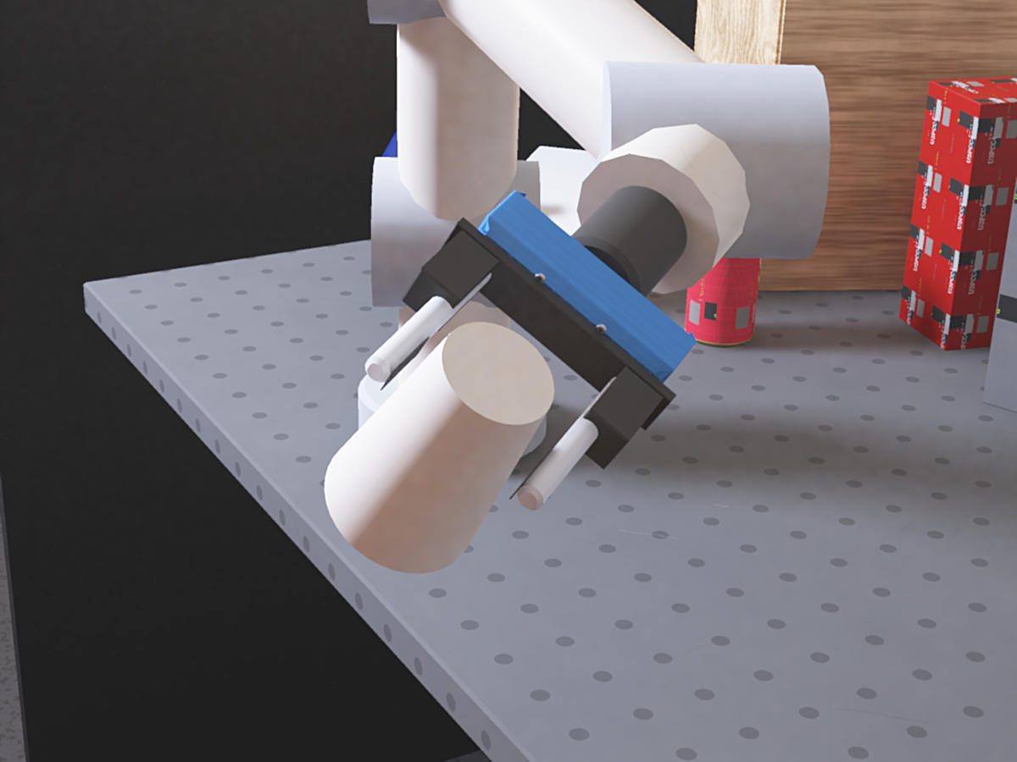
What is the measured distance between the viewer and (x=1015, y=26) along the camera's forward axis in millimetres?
1344

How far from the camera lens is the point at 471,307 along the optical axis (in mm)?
1078

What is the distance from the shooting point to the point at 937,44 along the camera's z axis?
1344 millimetres

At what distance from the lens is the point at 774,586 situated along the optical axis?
3.201 feet

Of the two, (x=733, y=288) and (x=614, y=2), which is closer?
(x=614, y=2)

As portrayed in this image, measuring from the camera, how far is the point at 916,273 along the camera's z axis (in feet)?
4.39

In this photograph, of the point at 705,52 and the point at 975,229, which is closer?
the point at 975,229

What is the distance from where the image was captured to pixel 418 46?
38.94 inches

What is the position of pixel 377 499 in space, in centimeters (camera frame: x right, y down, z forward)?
(-5.1, 4.6, 66.5)

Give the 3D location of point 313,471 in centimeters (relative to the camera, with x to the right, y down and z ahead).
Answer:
(-12.5, 5.8, 109.2)

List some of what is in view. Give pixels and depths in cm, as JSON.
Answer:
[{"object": "box", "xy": [961, 211], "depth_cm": 126.9}]

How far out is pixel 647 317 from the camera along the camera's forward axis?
0.74 meters

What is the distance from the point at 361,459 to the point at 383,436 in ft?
0.06

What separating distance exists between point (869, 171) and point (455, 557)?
31.15 inches

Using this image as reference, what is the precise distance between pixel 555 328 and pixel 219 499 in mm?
1254

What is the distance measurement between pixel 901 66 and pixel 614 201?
647mm

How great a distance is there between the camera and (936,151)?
1.29 meters

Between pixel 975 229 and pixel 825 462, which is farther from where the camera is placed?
pixel 975 229
